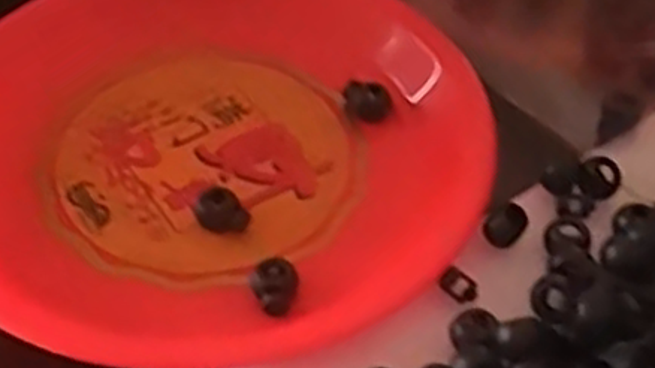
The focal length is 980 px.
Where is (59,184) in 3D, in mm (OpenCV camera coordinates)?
(-111, 0, 411)

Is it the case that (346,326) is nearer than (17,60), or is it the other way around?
(346,326)

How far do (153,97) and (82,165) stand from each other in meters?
0.052

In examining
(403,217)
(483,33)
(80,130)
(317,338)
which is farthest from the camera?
(483,33)

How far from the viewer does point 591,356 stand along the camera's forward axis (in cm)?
32.6

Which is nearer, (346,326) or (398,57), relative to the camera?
(346,326)

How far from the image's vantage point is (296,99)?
44.9 centimetres

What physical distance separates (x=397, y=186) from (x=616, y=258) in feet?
0.327

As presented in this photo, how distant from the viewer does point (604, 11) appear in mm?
472

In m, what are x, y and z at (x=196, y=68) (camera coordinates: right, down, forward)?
(-0.061, -0.054, 0.460)

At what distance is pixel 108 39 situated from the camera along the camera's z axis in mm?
461

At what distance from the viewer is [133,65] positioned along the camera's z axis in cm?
45.9

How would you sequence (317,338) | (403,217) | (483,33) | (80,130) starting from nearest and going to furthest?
(317,338) → (403,217) → (80,130) → (483,33)

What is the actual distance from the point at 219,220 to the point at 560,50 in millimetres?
188

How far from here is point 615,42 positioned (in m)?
0.460

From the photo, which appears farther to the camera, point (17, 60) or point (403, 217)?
point (17, 60)

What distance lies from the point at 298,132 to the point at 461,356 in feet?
0.473

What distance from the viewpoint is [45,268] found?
36.8cm

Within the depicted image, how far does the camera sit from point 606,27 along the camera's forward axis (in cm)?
46.6

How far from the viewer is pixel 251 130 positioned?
17.03 inches

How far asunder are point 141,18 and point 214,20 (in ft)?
0.113

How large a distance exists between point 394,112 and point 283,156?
54 millimetres

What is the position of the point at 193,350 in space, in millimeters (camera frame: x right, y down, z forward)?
(-47, 58, 344)
